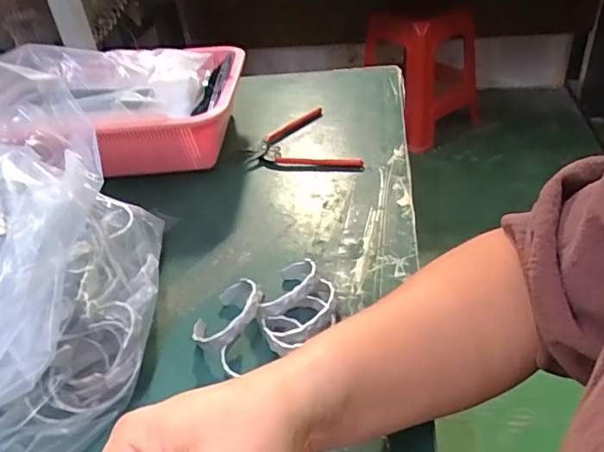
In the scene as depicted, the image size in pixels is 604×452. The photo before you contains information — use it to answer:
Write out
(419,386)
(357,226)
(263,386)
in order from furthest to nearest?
(357,226) > (419,386) > (263,386)

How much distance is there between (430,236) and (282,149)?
1.174m

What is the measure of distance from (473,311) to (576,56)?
2438mm

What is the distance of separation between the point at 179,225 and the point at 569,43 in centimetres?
230.6

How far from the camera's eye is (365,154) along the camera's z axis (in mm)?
581

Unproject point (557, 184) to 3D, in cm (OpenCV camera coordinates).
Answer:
(15.0, -2.4, 29.8)

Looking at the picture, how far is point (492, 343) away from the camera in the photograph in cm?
29.6

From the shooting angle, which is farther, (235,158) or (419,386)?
(235,158)

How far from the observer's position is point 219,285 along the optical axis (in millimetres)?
437

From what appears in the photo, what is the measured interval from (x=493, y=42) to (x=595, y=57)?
1.668 feet

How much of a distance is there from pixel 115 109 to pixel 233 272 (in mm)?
215

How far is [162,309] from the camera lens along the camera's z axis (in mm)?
423

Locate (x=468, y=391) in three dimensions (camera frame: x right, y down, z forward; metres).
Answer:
(0.097, 0.097, 0.299)

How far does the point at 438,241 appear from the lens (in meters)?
1.663

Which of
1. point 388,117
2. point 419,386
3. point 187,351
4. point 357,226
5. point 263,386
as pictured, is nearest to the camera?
point 263,386

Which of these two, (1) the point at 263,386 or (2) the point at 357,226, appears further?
(2) the point at 357,226

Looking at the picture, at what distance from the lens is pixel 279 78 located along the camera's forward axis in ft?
2.555

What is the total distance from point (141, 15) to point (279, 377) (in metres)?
1.678

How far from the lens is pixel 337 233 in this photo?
0.476m

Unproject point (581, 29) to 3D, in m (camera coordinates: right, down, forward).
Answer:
(1.220, -0.855, 2.222)

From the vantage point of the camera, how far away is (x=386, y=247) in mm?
454

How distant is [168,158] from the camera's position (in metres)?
0.559
